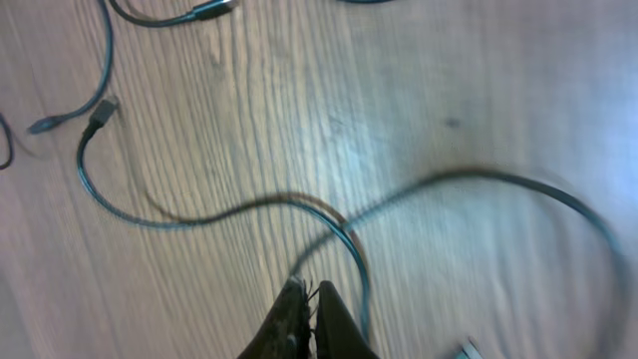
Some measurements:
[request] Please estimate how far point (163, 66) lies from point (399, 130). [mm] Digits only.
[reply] 188
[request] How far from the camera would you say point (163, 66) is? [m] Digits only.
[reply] 0.253
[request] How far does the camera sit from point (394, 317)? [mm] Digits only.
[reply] 230
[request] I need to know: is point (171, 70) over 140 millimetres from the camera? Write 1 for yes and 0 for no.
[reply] 1
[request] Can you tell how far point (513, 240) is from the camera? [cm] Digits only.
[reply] 19.3
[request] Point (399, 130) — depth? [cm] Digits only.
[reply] 20.3
